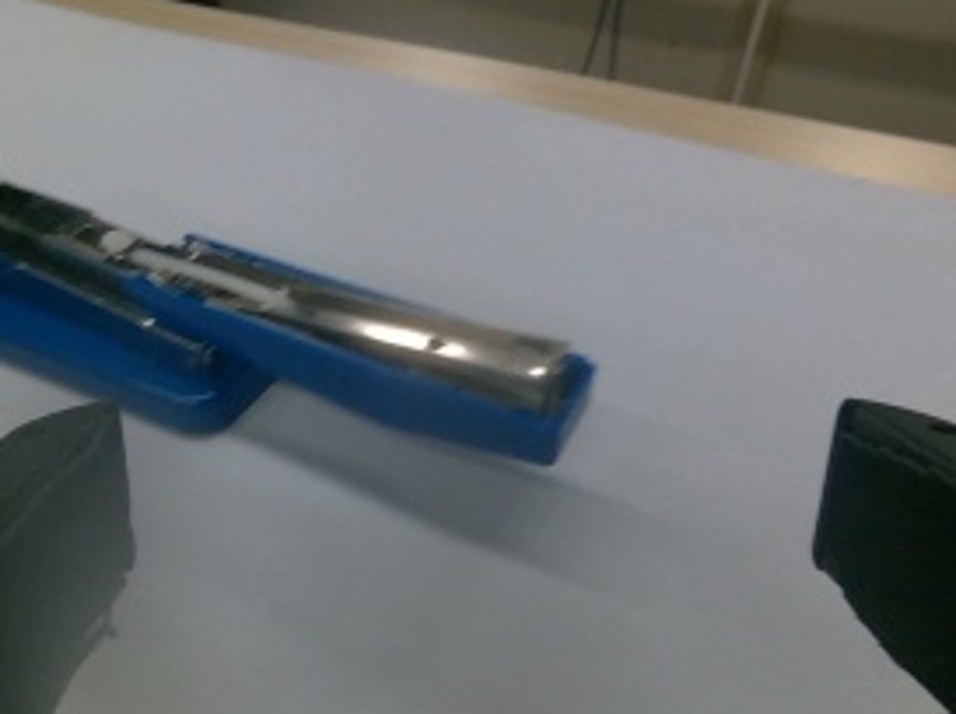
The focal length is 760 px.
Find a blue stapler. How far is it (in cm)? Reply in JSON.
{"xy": [187, 320], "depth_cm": 18.5}
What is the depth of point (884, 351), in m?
0.21
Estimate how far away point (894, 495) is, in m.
0.08
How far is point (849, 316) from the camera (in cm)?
22.5
